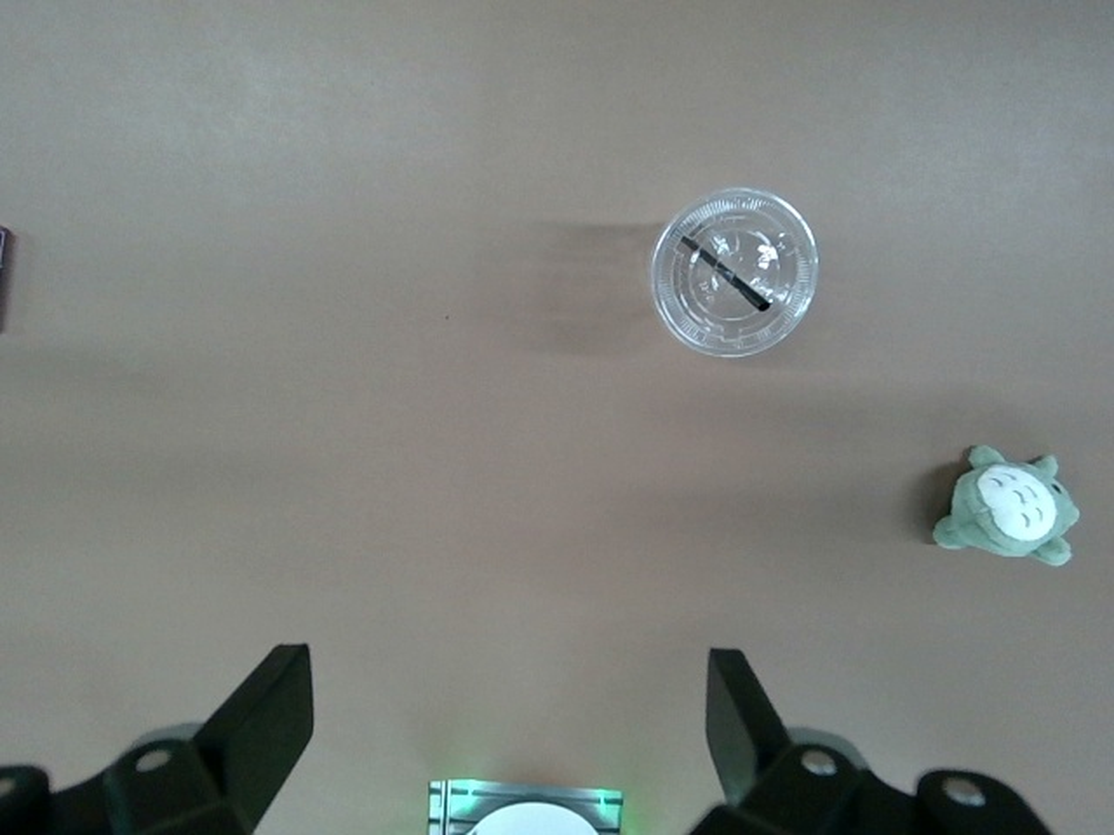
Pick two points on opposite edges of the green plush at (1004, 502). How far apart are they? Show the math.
Real size: about 10.0 cm
Edge pixels: (952, 494), (1077, 515)
Apparent size = sqrt((1077 - 952)^2 + (515 - 494)^2) = 127 px
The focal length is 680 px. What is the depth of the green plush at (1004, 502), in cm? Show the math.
Distance from the camera = focal length * real size / apparent size = 680 * 10.0 / 127 = 53.5 cm
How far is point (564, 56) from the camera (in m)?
0.49
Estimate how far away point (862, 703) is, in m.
0.65
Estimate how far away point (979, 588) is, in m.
0.62
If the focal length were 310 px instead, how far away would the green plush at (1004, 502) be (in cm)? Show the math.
Distance from the camera = focal length * real size / apparent size = 310 * 10.0 / 127 = 24.4 cm
